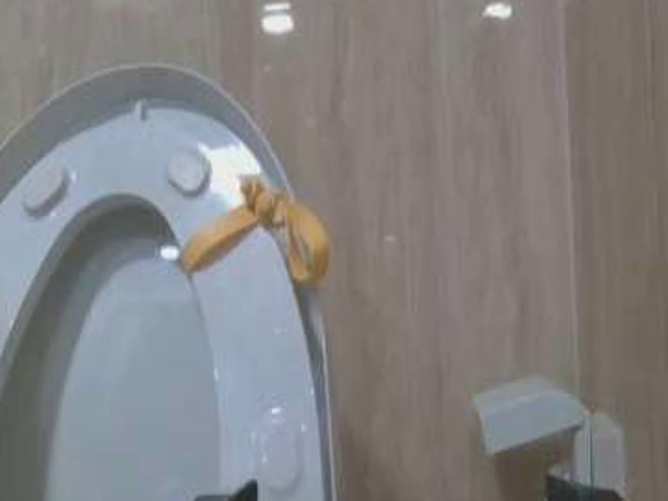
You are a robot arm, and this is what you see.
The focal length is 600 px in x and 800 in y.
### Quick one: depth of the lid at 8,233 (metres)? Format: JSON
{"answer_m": 0.520}

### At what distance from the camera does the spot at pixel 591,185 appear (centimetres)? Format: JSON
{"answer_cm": 70.4}

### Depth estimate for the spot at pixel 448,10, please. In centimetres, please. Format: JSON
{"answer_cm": 79.7}

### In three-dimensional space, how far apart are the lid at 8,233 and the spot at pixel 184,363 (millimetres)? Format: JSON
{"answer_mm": 163}

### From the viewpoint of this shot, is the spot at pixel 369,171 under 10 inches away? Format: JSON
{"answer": false}

